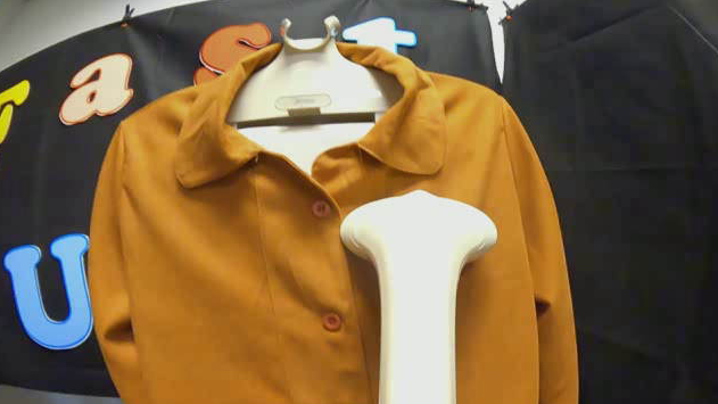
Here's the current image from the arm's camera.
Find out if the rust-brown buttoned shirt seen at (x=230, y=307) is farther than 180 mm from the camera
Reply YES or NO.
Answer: YES
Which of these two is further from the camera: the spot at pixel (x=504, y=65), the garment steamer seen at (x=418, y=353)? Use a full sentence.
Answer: Of the spot at pixel (x=504, y=65) and the garment steamer seen at (x=418, y=353), the one sitting further away is the spot at pixel (x=504, y=65).
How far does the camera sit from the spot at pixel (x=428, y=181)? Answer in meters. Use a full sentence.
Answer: Measured from the camera, the spot at pixel (x=428, y=181) is 0.291 m away.
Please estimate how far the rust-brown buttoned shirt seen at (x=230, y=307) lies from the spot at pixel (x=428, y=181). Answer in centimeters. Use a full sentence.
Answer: The 3D distance between the rust-brown buttoned shirt seen at (x=230, y=307) and the spot at pixel (x=428, y=181) comes to 18.8 cm.
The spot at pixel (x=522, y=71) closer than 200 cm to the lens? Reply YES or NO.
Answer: YES
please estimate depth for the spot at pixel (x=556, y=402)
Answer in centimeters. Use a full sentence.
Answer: The spot at pixel (x=556, y=402) is at a depth of 28.3 cm.
